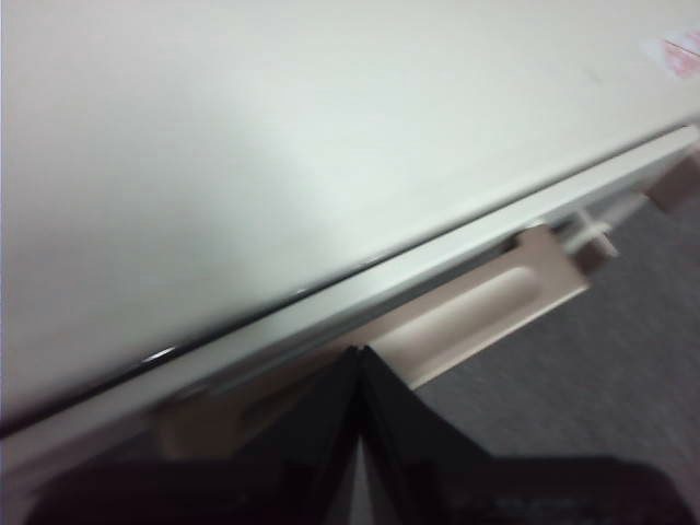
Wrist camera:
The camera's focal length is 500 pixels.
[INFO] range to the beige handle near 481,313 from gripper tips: 4.4 cm.
